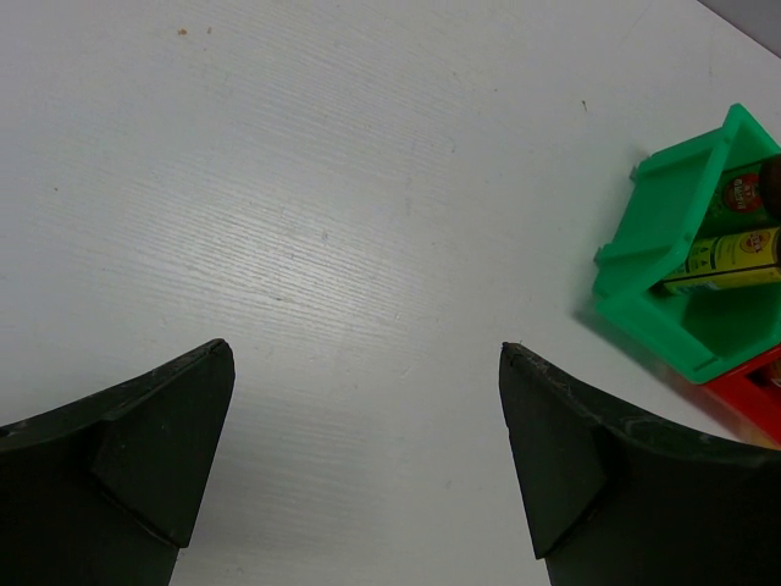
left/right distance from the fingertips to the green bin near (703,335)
277 millimetres to the right
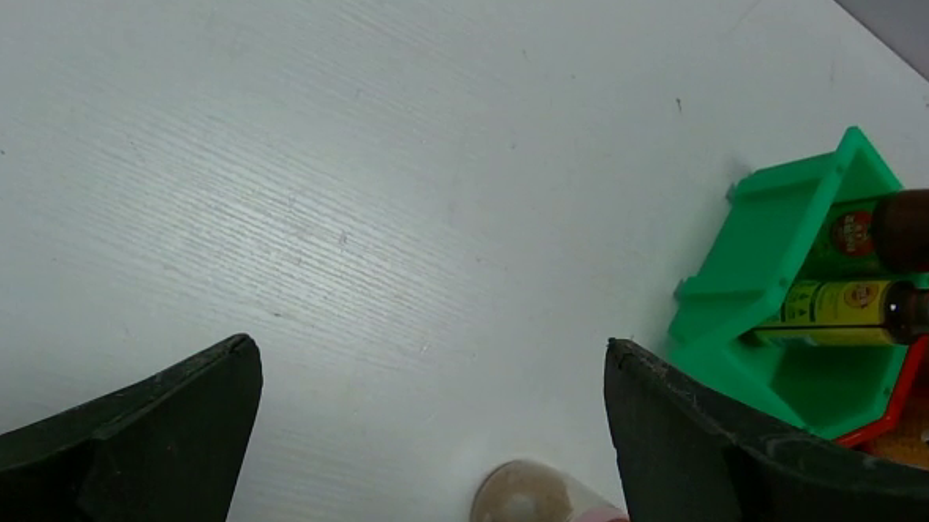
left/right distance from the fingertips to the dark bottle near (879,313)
245 millimetres to the right
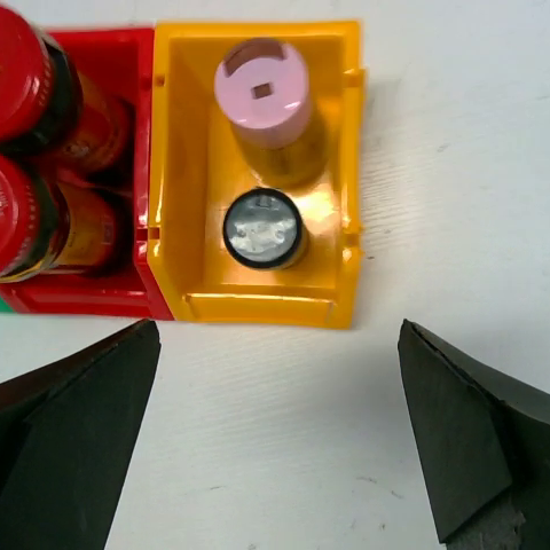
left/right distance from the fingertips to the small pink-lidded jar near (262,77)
11 millimetres to the left
